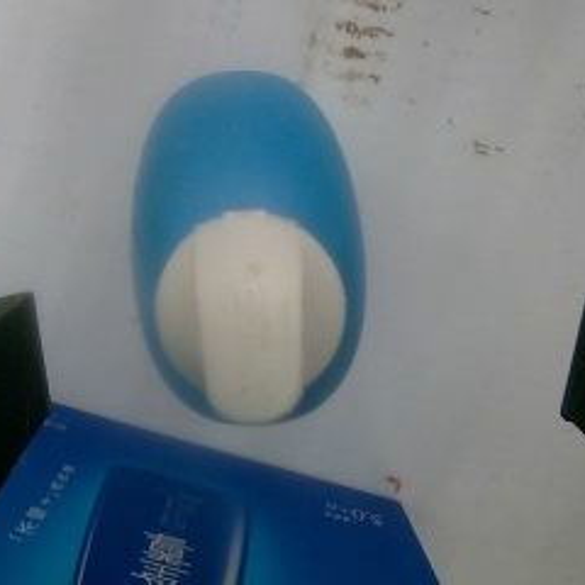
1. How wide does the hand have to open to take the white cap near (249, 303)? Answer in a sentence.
The span of the white cap near (249, 303) from edge to edge is 3.2 centimeters.
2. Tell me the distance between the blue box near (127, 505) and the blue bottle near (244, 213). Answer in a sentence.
The distance of the blue box near (127, 505) from the blue bottle near (244, 213) is about 17.0 centimeters.
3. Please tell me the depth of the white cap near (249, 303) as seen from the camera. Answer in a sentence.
From the lens, the white cap near (249, 303) is about 8.3 centimeters away.
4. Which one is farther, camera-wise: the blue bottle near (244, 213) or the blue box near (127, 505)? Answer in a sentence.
Seen from the camera, of the blue bottle near (244, 213) and the blue box near (127, 505) the further one is the blue box.
